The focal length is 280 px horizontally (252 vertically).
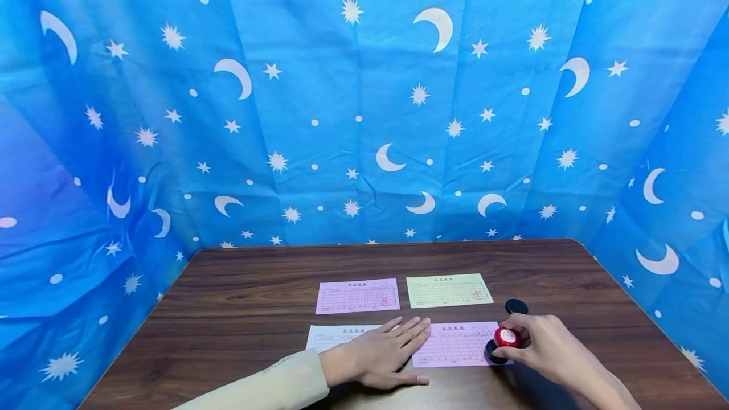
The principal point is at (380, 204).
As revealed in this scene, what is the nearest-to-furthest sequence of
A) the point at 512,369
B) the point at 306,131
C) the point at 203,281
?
the point at 512,369 → the point at 306,131 → the point at 203,281

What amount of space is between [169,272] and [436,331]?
60.5 centimetres

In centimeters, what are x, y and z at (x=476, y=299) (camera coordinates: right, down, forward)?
(19.9, 22.0, 58.3)

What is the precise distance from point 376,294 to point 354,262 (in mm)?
123

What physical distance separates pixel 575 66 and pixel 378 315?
64.6 centimetres

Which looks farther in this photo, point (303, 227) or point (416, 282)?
point (303, 227)

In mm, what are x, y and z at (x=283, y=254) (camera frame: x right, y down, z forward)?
(-250, 147, 724)

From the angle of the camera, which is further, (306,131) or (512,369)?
(306,131)

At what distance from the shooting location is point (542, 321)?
1.254ft

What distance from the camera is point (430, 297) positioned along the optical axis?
1.930 feet

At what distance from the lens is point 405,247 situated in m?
0.74

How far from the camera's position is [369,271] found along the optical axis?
0.67 m

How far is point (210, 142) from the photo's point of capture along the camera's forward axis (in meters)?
0.58

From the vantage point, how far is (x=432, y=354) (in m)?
0.49

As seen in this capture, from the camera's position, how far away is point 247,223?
70.1 centimetres

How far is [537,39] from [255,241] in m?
0.78

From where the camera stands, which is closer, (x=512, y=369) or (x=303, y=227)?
(x=512, y=369)

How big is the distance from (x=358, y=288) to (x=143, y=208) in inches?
18.84

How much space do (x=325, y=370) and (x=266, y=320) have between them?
0.24 m

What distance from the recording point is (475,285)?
614mm

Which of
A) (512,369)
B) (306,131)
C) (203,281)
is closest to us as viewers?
(512,369)

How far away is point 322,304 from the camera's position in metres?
0.58

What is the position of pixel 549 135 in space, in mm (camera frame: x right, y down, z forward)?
(350, -157, 578)
